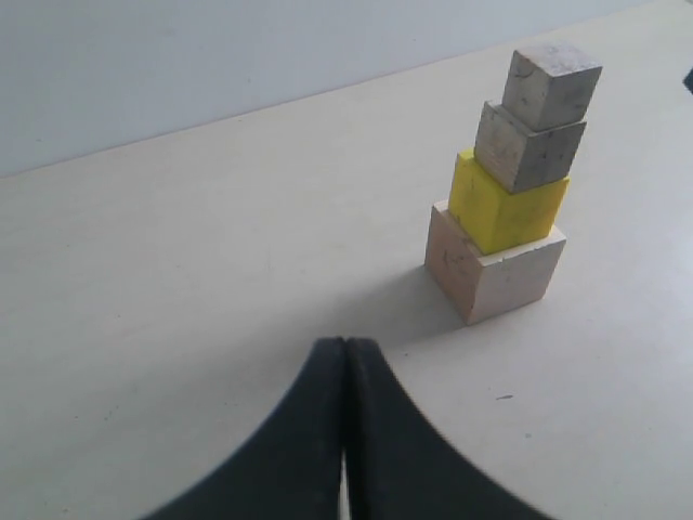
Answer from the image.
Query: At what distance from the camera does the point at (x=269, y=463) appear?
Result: approx. 70 mm
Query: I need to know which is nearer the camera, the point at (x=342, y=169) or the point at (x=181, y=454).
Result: the point at (x=181, y=454)
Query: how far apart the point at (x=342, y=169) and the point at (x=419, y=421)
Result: approx. 551 mm
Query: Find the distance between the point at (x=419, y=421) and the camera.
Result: approx. 83 mm
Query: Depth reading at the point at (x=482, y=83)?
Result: approx. 751 mm
